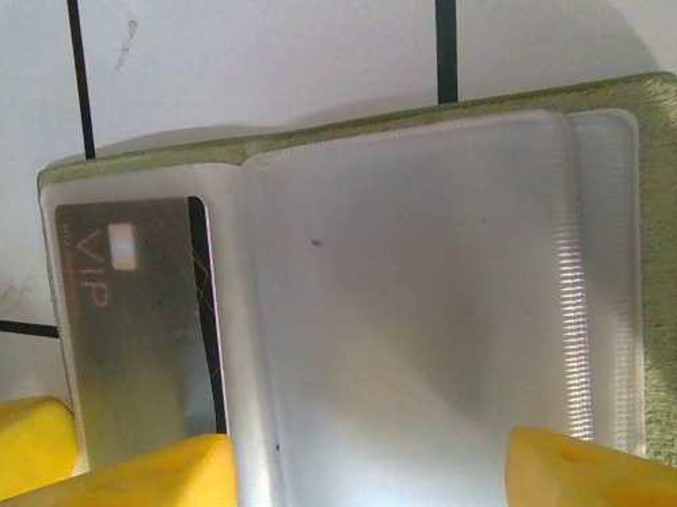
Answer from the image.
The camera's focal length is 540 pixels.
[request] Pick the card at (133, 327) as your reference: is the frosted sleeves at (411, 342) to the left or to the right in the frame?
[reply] right
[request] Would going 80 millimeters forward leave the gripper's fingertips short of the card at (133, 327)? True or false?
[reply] false
